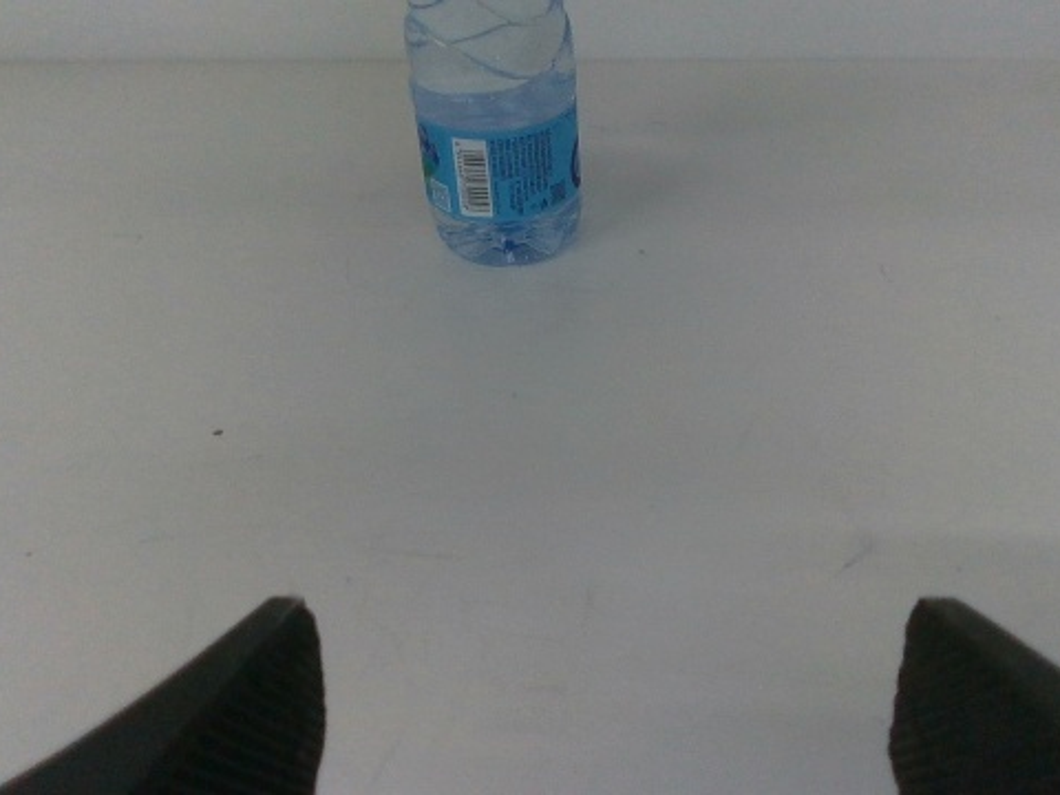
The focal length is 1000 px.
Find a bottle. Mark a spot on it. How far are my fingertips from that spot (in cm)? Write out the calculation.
Where the fingertips would meet: at (614, 661), depth: about 11.9 cm
Bottle: at (486, 45), depth: about 36.7 cm
Ahead = object depth - fingertip depth = 36.7 - 11.9 = 24.8 cm
Right of the fingertips: about -3.3 cm
Down from the fingertips: about -16.0 cm
Total distance = sqrt(ahead^2 + right^2 + down^2) = sqrt(24.8^2 + (-3.3)^2 + (-16.0)^2) = 29.7 cm
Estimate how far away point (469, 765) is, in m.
0.244
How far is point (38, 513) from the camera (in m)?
0.319
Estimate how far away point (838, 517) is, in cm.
30.0
